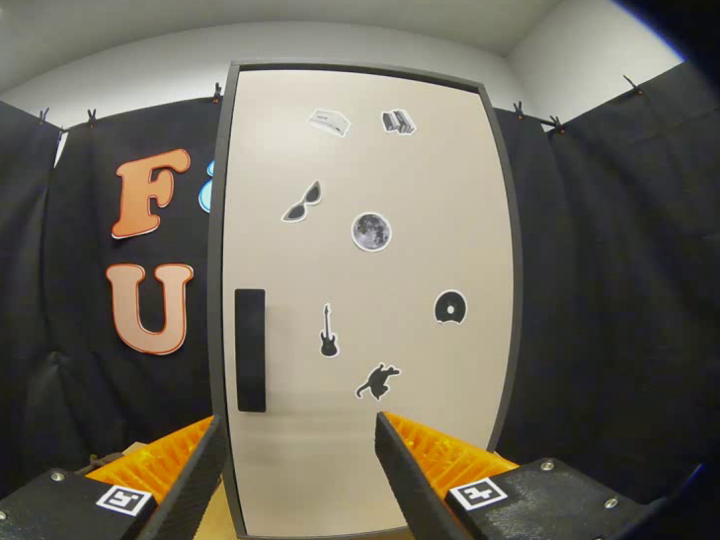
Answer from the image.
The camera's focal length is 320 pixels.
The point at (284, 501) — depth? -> In this image, the depth of the point at (284, 501) is roughly 31.2 cm.
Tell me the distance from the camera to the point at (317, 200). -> The image puts the point at (317, 200) at a depth of 33.7 cm.
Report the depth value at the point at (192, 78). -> The distance from the camera to the point at (192, 78) comes out to 98.1 cm.
